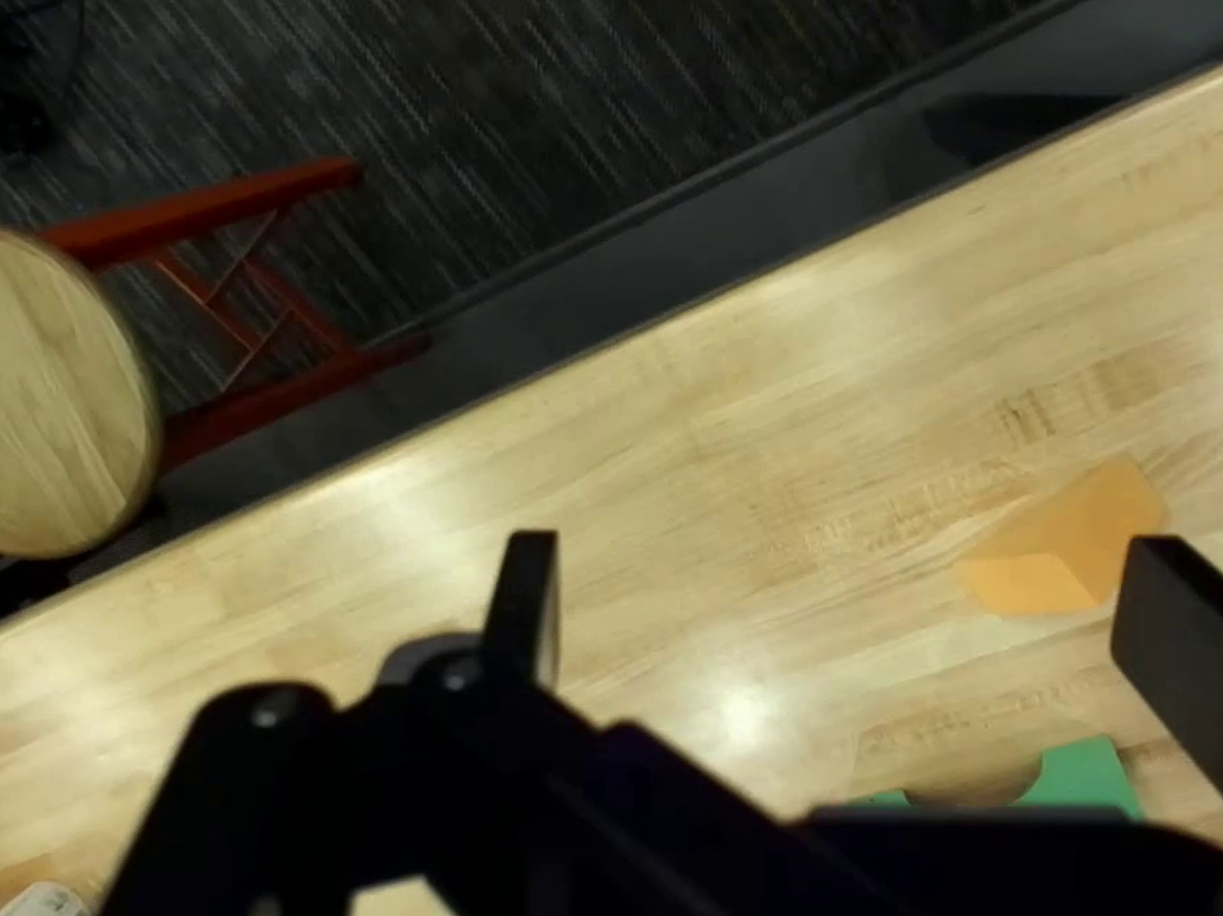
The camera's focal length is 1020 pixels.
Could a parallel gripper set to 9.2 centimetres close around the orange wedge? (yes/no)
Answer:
Yes.
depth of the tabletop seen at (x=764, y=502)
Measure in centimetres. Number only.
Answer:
54.8
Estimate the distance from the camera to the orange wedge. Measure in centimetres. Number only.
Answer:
48.1
